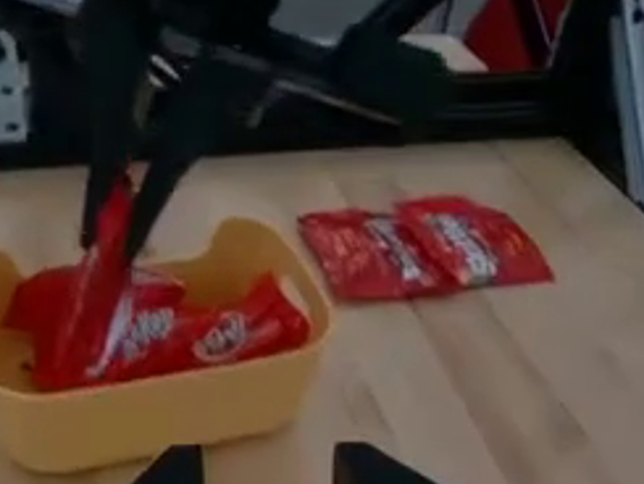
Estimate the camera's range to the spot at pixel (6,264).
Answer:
I'd estimate 14.9 in.
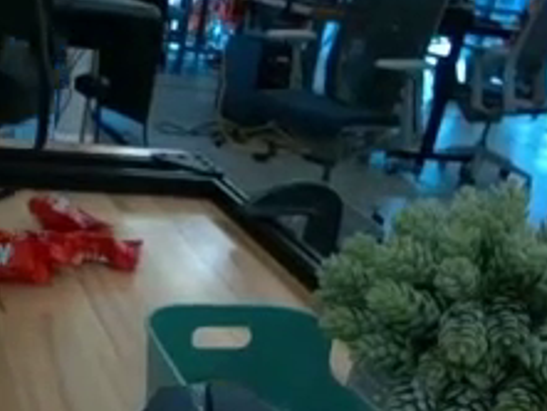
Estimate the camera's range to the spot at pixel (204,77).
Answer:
I'd estimate 174.7 in.
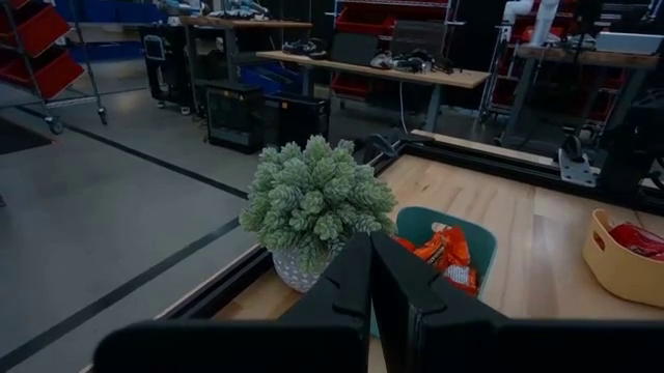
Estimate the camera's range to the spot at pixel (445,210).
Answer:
I'd estimate 19.8 in.
